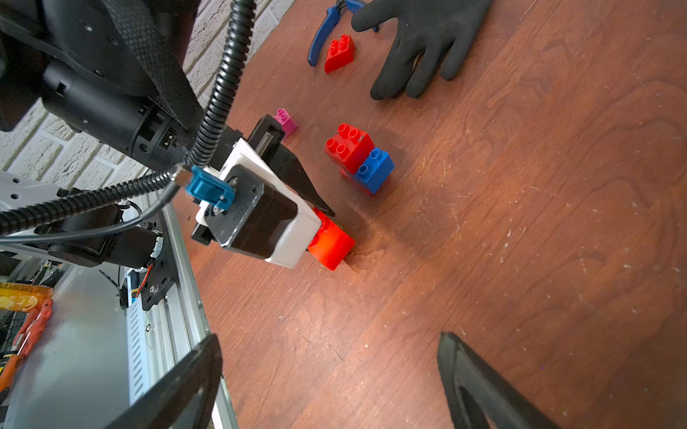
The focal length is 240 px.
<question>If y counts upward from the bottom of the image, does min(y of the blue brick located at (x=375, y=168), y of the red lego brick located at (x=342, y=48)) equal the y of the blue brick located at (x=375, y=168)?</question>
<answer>Yes.</answer>
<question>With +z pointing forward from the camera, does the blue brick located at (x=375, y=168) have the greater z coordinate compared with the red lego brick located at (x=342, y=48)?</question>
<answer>No.</answer>
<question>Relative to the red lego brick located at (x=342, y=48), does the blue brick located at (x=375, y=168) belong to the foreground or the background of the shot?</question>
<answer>The foreground.</answer>
